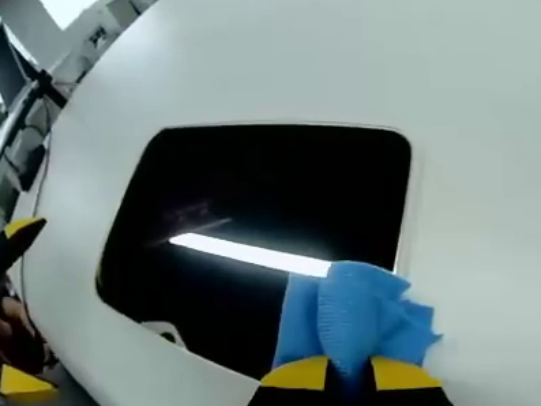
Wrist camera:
What is the distance between the camera and the blue cloth at (353, 312) (centimeters)?
Answer: 10.3
Would you say the point at (128, 169) or the point at (504, 360) is farther from the camera?
Answer: point at (128, 169)
If you stretched a string from the blue cloth at (353, 312) straight to the point at (540, 311), how long would it be (centimeters)?
Answer: 10.2
Which one is farther, camera-wise: the point at (327, 109) or the point at (540, 311)?
Answer: point at (327, 109)
Give me the depth of the point at (391, 112). Report lengths in centimeters.
Answer: 17.3
